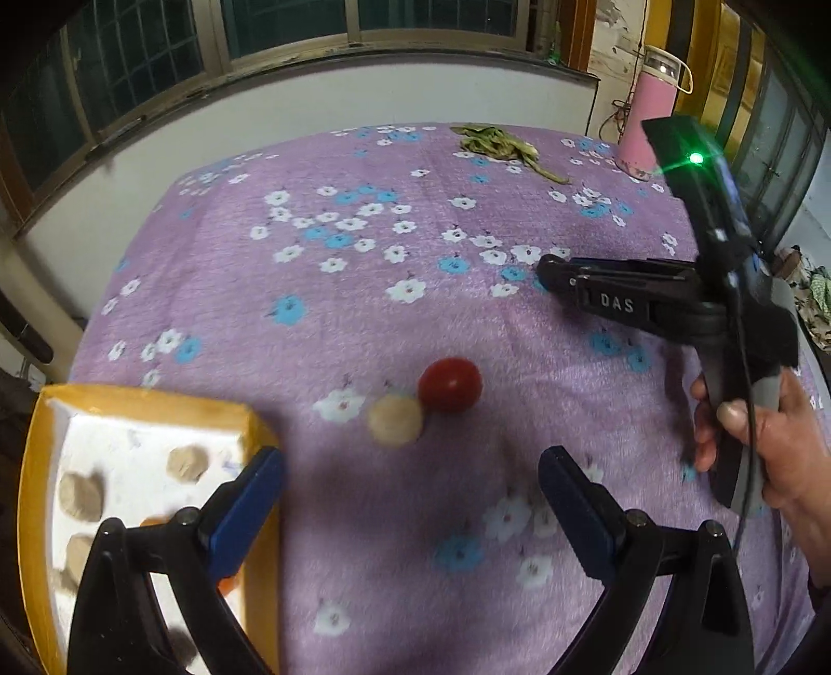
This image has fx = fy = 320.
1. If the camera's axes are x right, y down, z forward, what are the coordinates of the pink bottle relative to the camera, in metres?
(0.349, -0.322, 0.318)
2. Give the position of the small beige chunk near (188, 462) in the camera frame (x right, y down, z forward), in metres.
(-0.122, 0.058, 0.138)
